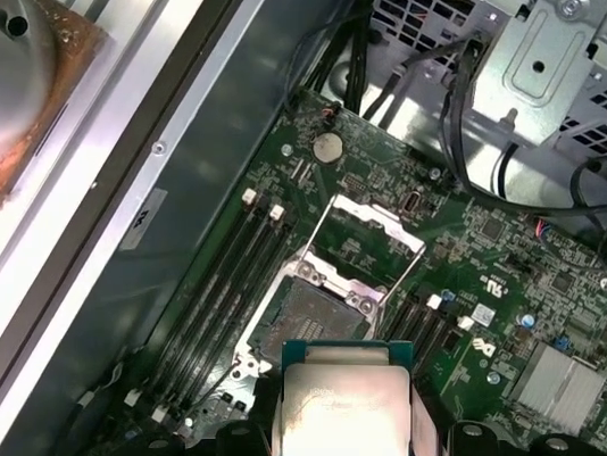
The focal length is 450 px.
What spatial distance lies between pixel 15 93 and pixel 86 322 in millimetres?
187

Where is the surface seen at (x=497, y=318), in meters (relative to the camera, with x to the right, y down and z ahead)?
(0.129, 0.061, 0.296)

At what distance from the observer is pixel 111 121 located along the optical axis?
0.334 meters

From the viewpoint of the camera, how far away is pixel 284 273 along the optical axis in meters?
0.301

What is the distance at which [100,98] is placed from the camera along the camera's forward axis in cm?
33.5

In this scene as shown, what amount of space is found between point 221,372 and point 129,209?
0.583 feet

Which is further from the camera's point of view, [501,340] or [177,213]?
[501,340]

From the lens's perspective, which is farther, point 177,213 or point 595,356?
point 595,356

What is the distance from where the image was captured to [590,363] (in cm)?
28.9

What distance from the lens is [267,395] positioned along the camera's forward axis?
0.140 meters

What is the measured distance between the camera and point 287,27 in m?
0.225

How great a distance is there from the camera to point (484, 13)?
9.13 inches

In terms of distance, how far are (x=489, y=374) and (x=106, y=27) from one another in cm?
36.8

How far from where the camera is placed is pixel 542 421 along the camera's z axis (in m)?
0.291

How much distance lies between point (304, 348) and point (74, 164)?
0.261 meters

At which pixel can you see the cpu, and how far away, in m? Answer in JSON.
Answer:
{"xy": [343, 422], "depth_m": 0.151}

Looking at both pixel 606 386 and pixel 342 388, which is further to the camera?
pixel 606 386

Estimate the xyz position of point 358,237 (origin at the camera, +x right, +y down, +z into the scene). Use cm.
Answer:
(3.7, 0.6, 30.1)
